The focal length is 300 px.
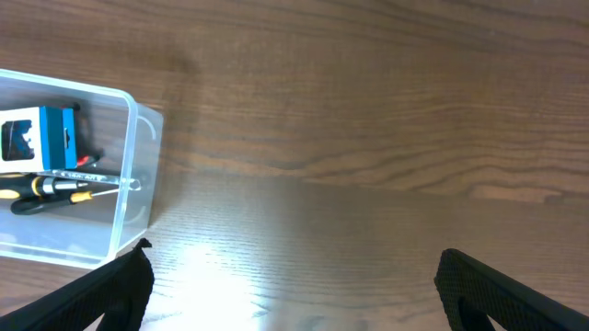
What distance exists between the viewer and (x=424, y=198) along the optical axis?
0.39 m

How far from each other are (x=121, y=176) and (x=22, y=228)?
0.23 m

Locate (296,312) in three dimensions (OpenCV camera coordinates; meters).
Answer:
(0.007, 0.200, 0.401)

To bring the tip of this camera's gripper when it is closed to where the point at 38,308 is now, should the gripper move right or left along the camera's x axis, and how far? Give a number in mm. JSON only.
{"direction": "left", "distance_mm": 50}

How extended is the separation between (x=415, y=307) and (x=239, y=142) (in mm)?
323

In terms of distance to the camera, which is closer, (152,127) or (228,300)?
(152,127)

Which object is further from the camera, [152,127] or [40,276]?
[40,276]

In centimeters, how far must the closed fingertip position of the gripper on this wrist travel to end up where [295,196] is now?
30.1

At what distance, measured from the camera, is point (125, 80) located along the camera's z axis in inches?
15.49

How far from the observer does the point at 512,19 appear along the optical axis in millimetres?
386

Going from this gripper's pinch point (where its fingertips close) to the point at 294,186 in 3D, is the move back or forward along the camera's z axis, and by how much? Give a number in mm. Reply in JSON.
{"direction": "forward", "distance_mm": 301}

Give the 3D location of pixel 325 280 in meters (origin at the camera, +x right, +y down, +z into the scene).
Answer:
(0.045, 0.156, 0.399)

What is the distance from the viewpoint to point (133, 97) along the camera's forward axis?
394 mm

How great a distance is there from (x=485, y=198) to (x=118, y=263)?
1.434 ft

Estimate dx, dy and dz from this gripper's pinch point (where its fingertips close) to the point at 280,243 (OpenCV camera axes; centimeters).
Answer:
(-1.5, 7.0, 30.4)

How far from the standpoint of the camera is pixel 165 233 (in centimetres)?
40.0

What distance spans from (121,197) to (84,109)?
177mm

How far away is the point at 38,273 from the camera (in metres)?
0.40

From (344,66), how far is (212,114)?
0.18m

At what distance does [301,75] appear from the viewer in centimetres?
39.1

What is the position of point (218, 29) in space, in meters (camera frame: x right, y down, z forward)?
(-0.096, -0.176, 0.390)

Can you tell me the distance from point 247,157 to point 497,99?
13.32 inches

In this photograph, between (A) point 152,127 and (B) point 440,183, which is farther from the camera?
(B) point 440,183

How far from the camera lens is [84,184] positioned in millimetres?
390

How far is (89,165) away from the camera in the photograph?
0.40m
